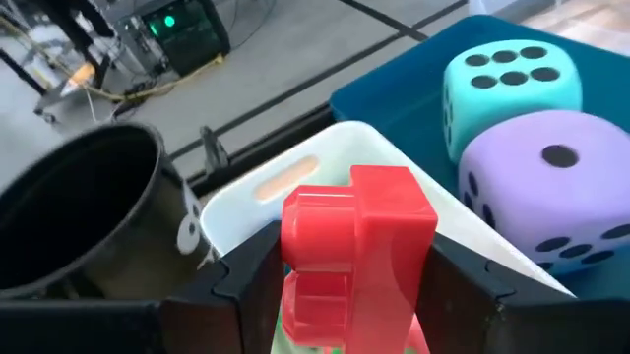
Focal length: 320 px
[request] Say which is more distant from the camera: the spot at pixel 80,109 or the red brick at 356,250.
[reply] the spot at pixel 80,109
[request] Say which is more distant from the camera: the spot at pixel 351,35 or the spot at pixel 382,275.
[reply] the spot at pixel 351,35
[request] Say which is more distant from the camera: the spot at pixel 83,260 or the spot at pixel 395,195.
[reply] the spot at pixel 83,260
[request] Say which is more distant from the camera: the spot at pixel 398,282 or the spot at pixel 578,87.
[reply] the spot at pixel 578,87
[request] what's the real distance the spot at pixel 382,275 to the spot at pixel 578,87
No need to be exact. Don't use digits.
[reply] twenty-two centimetres
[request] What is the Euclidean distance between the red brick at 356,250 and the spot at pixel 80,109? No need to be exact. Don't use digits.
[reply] three hundred twenty-two centimetres
